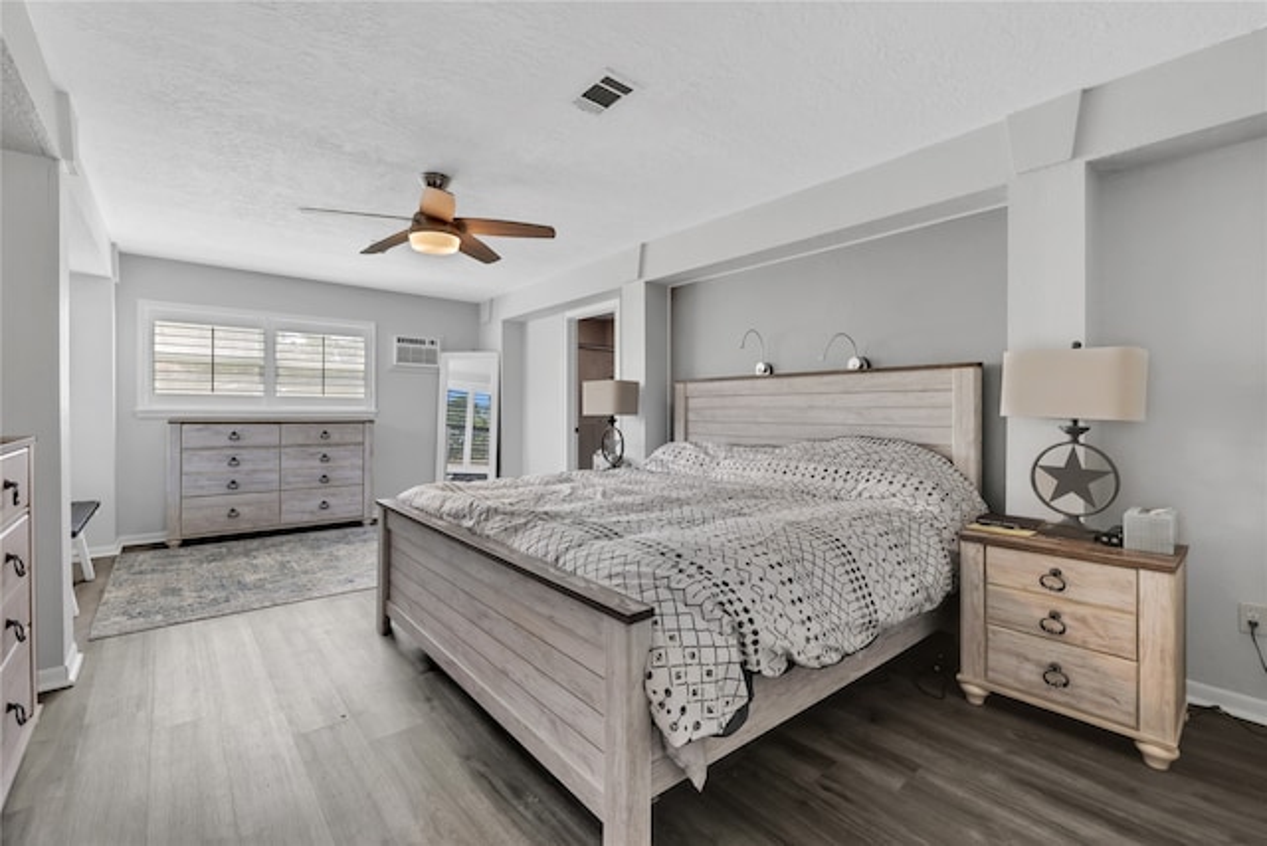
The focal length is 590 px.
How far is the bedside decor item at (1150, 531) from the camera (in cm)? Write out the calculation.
Edge pixels: (1122, 531), (1177, 531)
True size ≈ 18.9 cm
Apparent size = 1177 - 1122 = 55 px
Distance from the camera = focal length × true size / apparent size = 590 × 18.9 / 55 = 202.7 cm
